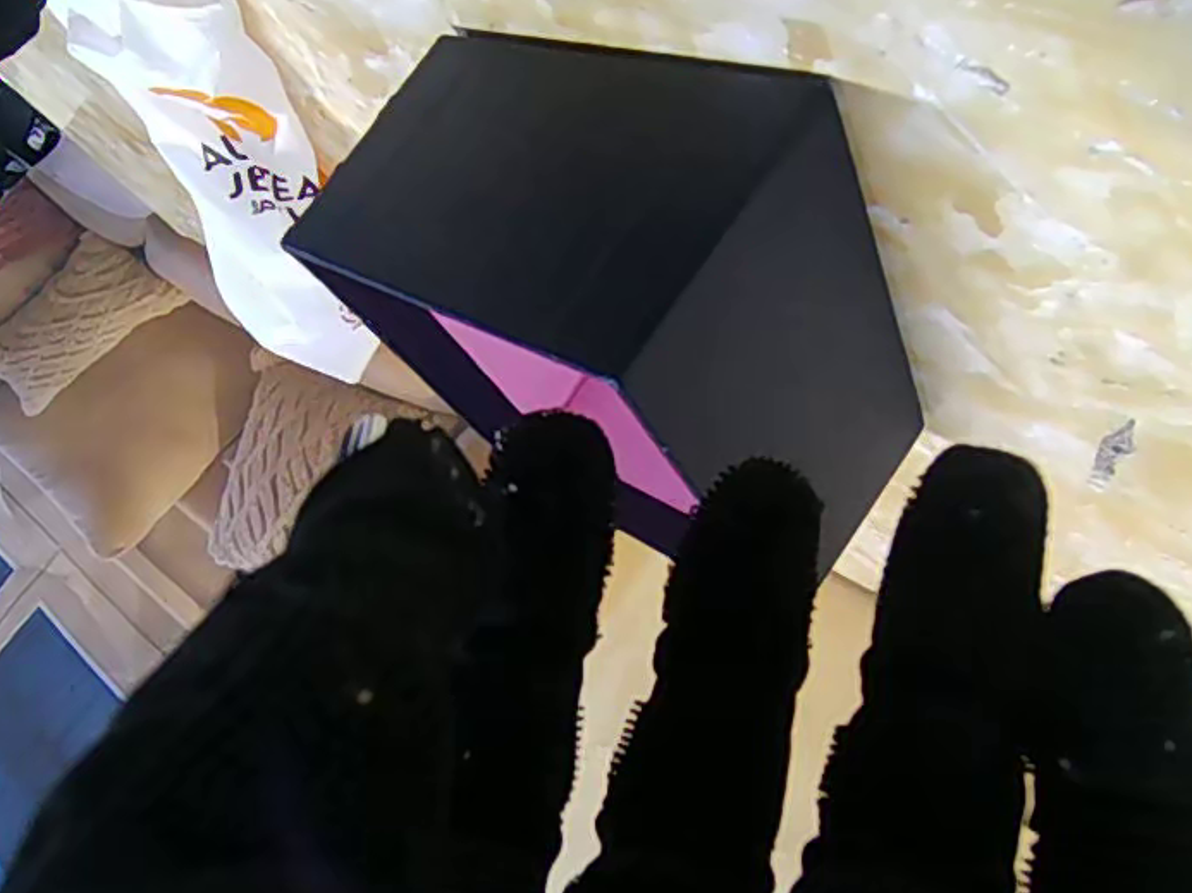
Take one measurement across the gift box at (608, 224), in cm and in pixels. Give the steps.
True size: about 17.4 cm
Edge pixels: (404, 83), (915, 435)
Size in pixels = sqrt((915 - 404)^2 + (435 - 83)^2) = 621 px
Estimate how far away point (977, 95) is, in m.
0.167
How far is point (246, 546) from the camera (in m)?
0.684
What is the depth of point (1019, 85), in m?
0.159
